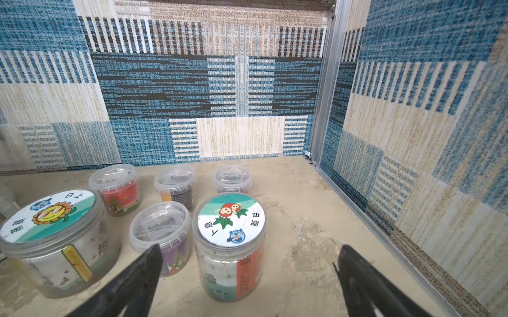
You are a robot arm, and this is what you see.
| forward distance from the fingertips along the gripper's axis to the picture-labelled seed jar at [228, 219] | 0.09 metres |
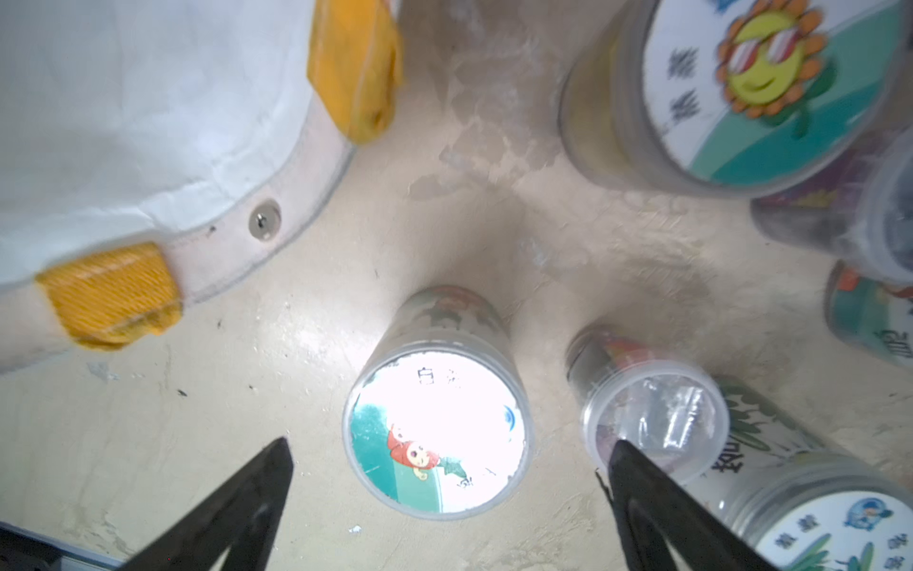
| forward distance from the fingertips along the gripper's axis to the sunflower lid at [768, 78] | 0.06 metres |
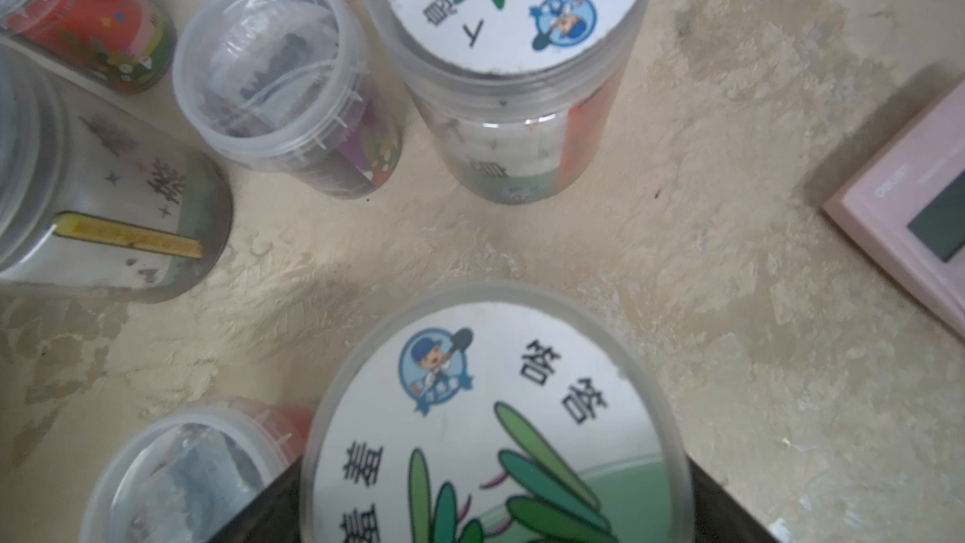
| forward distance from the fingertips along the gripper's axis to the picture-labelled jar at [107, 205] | 0.07 metres |
